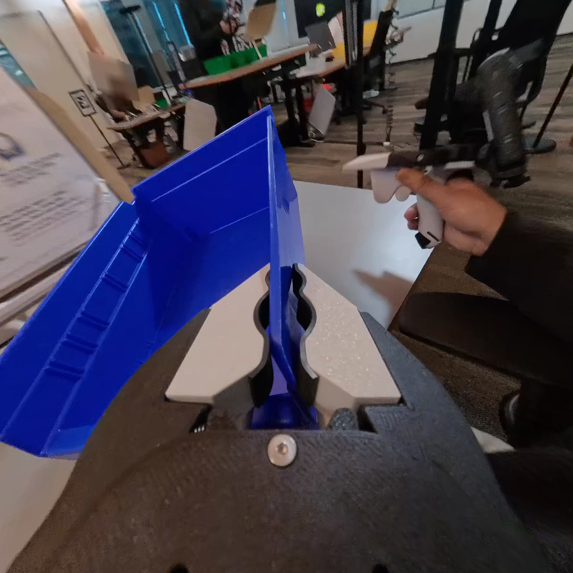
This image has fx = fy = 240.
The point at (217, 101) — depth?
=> Roughly 2.219 metres
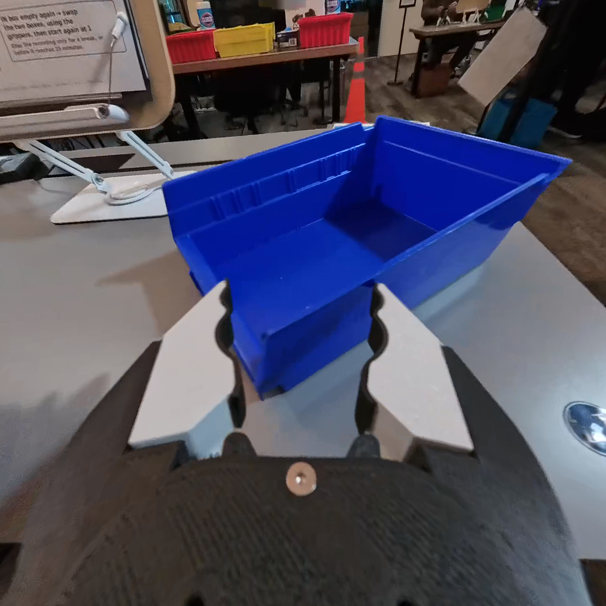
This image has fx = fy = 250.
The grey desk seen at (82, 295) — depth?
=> Roughly 0.298 metres
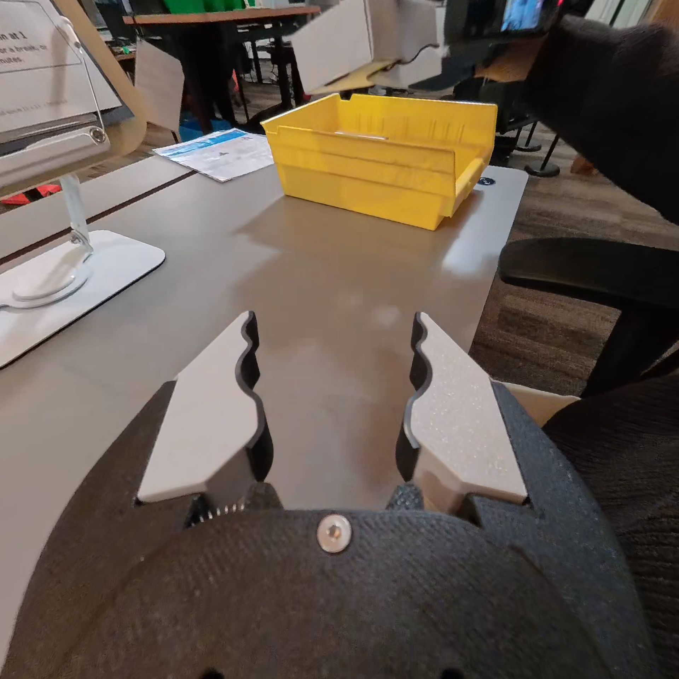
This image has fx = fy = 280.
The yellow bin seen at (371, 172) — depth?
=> Roughly 0.376 metres
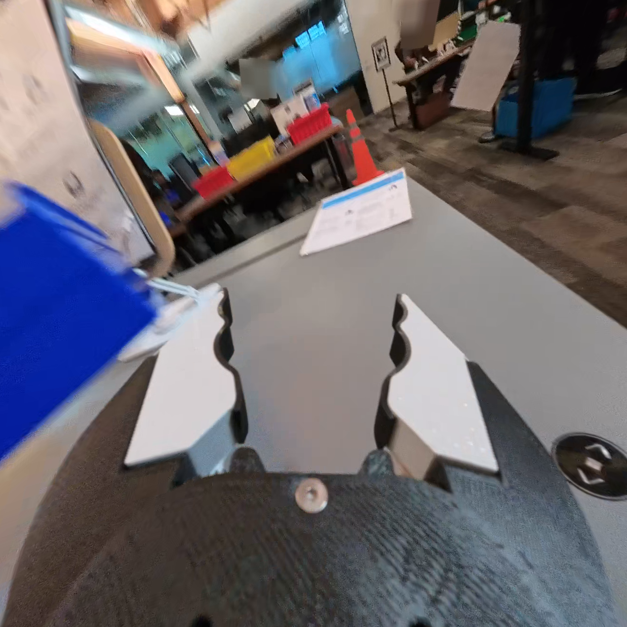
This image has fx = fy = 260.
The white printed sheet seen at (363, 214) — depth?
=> Roughly 0.548 metres
